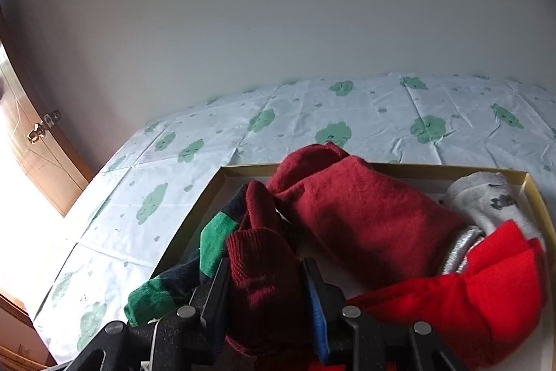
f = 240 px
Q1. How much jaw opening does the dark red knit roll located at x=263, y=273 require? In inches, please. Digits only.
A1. 1.3

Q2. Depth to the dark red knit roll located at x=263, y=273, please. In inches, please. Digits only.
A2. 3.9

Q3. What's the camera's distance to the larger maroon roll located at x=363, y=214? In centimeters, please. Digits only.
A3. 12.9

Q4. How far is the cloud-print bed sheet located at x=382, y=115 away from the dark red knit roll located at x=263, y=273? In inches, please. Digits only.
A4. 11.1

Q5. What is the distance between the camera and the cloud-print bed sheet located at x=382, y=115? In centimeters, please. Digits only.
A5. 28.4

